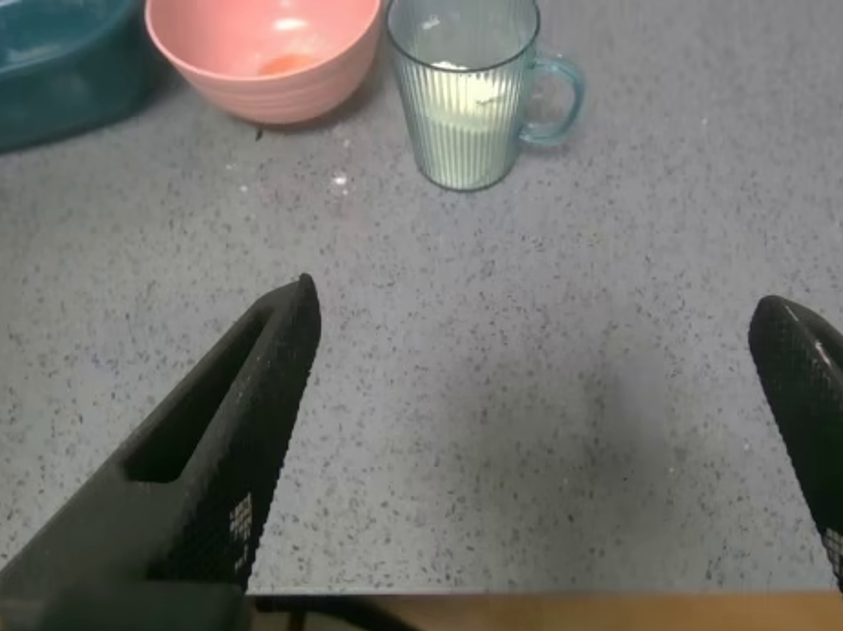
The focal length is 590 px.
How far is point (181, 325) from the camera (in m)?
0.357
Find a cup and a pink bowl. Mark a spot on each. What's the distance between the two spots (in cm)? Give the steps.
Cup: at (471, 44), depth ≈ 36.4 cm
Pink bowl: at (272, 55), depth ≈ 44.3 cm
Difference in the image plane ≈ 15.5 cm
Depth difference = 44.3 − 36.4 = 7.9 cm
Straight-line distance = √(difference in the image plane² + depth difference²) = √(15.5² + 7.9²) = 17.4 cm
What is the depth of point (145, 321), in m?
0.357
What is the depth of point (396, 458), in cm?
32.5
